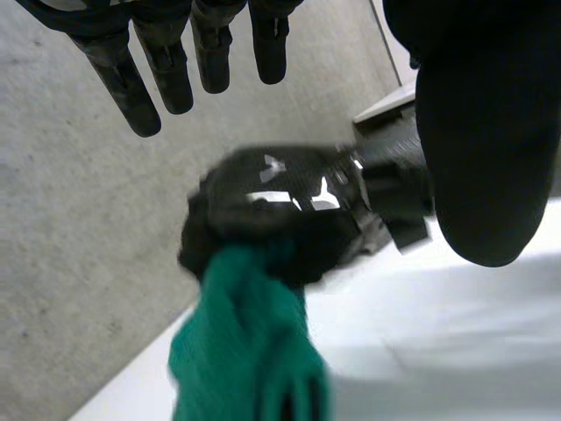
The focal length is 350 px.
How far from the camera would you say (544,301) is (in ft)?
1.13

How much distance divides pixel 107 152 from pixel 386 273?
0.58 meters

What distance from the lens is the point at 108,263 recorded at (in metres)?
0.65

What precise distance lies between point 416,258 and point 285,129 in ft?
2.65

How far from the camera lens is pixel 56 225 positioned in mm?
593

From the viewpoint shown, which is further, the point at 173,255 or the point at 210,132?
the point at 210,132

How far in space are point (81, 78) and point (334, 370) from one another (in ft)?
2.31

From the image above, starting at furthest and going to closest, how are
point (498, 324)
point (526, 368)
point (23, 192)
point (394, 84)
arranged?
point (394, 84) > point (23, 192) > point (498, 324) > point (526, 368)

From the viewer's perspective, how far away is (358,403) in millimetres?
329

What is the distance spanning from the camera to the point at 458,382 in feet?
1.00

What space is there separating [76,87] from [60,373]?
522 mm

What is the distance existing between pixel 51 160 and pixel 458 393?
2.262 ft

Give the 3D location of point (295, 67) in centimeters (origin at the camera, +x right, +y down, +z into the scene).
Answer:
(5.8, -58.0, 136.8)

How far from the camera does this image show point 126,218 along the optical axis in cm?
69.4

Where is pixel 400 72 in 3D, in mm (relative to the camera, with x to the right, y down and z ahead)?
(824, -979, 2374)

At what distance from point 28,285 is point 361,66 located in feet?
6.33

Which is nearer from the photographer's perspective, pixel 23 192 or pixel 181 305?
pixel 23 192

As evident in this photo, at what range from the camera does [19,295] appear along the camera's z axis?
20.98 inches

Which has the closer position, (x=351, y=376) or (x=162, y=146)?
(x=351, y=376)

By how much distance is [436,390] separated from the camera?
0.31m

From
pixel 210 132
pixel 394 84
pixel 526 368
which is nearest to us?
pixel 526 368

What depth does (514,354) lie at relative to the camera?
305 millimetres

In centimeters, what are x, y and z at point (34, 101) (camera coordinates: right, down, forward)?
(-43.9, -20.0, 60.6)
